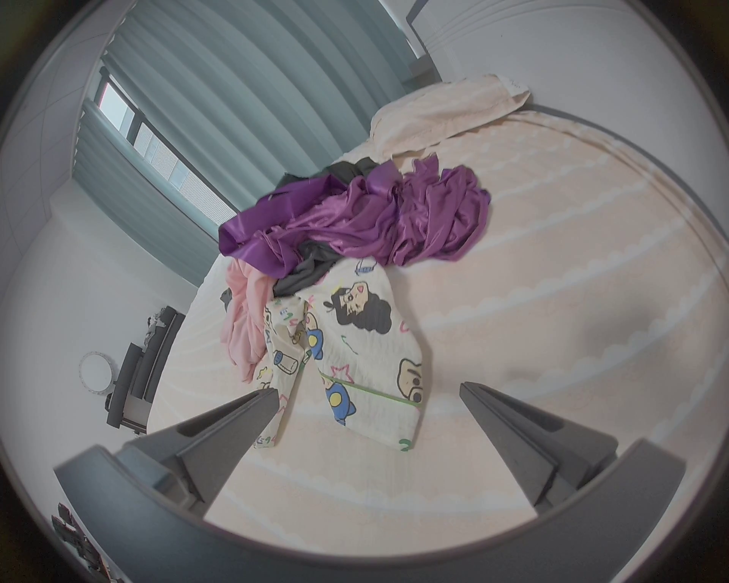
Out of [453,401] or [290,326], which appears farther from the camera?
[290,326]

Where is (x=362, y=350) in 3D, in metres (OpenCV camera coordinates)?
(-0.001, 0.052, 0.172)

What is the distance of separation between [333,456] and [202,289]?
56.98 inches

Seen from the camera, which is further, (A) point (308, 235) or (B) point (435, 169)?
(B) point (435, 169)

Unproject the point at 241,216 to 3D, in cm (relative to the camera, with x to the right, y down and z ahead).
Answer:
(-17.0, -10.5, 23.6)

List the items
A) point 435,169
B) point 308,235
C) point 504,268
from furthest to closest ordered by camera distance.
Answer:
1. point 435,169
2. point 308,235
3. point 504,268

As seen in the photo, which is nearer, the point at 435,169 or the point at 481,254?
the point at 481,254

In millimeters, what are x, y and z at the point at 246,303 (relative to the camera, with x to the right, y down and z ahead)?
(-174, 17, 266)

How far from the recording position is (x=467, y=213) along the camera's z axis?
0.682 feet

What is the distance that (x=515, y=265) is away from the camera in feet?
0.539

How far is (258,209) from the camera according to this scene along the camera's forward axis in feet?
0.775

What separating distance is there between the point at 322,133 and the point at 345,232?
1.290 m

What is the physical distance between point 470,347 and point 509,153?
0.347 meters

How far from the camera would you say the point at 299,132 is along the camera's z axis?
102.4 cm

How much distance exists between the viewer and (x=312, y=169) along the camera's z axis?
1.233m

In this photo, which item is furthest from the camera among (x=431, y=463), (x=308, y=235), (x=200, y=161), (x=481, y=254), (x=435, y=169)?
(x=200, y=161)

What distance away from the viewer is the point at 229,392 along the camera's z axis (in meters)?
0.302

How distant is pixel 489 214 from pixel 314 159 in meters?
1.355

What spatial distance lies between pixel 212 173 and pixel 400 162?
1648 millimetres

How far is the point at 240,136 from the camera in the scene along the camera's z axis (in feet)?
3.263

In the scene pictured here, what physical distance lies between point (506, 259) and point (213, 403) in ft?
1.793

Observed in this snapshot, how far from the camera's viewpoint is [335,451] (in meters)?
0.155

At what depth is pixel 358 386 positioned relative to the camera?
0.162 metres
